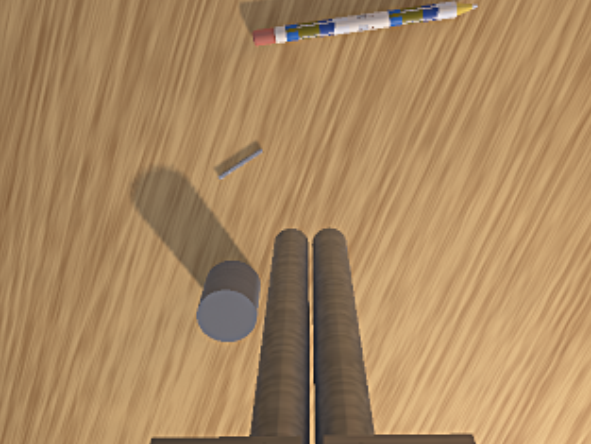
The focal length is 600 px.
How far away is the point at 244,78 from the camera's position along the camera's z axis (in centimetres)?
33.1

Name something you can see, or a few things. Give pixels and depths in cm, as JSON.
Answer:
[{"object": "cylinder", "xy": [229, 301], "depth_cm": 35.1}, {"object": "pen", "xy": [359, 23], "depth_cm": 30.9}]

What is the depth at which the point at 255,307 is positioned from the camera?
355mm

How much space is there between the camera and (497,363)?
41.1 centimetres

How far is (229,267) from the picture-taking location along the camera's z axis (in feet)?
1.219

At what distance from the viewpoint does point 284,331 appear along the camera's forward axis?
0.107 metres

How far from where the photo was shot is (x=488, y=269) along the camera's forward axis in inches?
15.01

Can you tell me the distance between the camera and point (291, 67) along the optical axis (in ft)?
1.076

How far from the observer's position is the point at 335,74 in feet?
1.081
